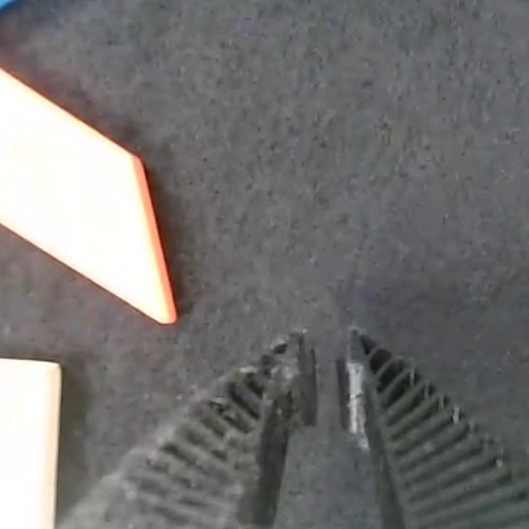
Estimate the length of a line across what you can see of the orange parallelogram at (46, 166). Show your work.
Actual size ≈ 2.6 cm
Edges: (7, 227), (77, 119)
Size in pixels = sqrt((77 - 7)^2 + (227 - 119)^2) = 129 px
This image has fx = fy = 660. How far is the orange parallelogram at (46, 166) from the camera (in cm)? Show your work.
Distance = focal length * actual size / size in pixels = 660 * 2.6 / 129 = 13.3 cm
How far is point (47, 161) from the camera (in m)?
0.14
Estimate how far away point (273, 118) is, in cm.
14.4
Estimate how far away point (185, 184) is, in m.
0.14
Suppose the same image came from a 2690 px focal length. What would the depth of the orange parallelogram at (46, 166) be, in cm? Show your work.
Distance = focal length * actual size / size in pixels = 2690 * 2.6 / 129 = 54.2 cm
